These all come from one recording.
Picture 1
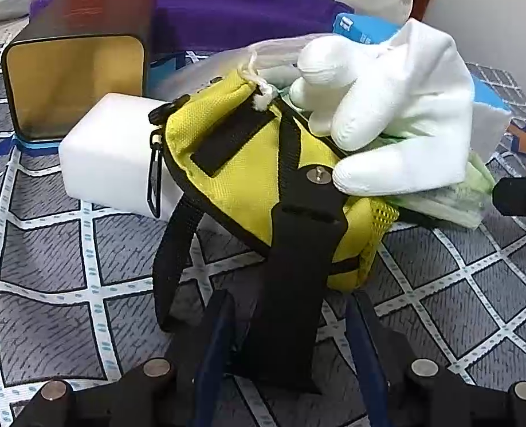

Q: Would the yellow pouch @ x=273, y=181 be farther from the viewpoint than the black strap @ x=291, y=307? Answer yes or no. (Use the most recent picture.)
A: yes
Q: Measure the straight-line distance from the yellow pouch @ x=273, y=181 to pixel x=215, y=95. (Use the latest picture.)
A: 4cm
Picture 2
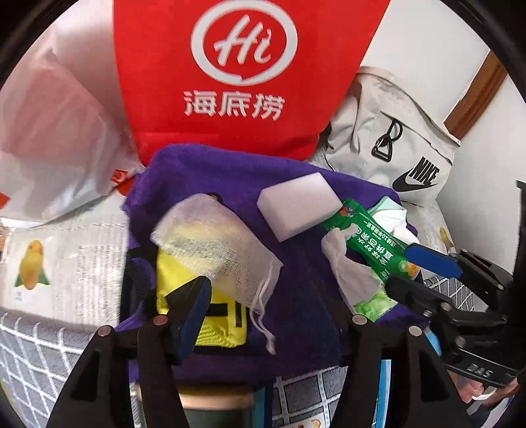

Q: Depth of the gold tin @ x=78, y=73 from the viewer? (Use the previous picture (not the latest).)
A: 15cm
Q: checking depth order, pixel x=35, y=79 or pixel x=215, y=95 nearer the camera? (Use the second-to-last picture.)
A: pixel x=215, y=95
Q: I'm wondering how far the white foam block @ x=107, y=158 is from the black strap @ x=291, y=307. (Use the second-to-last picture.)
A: 9cm
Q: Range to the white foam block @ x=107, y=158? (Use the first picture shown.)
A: 13cm
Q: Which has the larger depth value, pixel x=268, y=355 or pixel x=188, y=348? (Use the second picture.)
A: pixel x=268, y=355
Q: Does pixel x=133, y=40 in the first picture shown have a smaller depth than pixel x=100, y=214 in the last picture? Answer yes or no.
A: yes
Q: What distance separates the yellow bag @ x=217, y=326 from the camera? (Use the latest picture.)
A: 14cm
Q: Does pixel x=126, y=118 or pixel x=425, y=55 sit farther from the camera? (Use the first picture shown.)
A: pixel x=126, y=118
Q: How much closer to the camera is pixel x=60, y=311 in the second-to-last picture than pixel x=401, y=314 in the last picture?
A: 9cm
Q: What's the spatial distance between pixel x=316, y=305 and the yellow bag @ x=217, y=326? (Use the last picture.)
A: 8cm
